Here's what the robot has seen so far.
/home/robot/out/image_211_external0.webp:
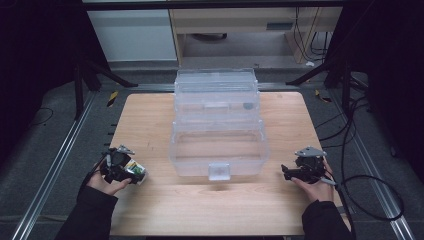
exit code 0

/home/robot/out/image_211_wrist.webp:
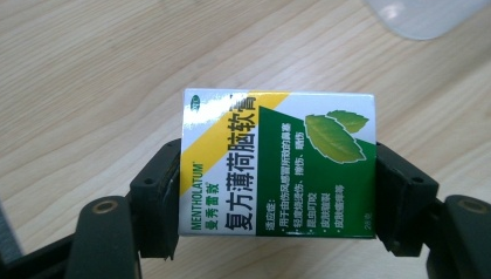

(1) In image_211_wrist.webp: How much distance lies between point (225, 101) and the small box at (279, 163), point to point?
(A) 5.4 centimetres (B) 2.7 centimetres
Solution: B
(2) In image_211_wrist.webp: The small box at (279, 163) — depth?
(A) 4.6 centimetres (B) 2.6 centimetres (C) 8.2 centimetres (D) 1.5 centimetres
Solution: C
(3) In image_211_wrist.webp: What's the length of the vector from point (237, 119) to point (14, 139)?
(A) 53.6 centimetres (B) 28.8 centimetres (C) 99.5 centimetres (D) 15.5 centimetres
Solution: D
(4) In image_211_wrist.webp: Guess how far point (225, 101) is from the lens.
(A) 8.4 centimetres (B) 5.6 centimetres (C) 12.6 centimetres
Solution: A
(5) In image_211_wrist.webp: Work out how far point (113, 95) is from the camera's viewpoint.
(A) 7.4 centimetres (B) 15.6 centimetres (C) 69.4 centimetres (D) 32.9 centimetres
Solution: B
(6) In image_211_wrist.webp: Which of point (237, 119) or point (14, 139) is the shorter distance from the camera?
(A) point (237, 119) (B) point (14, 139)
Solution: A
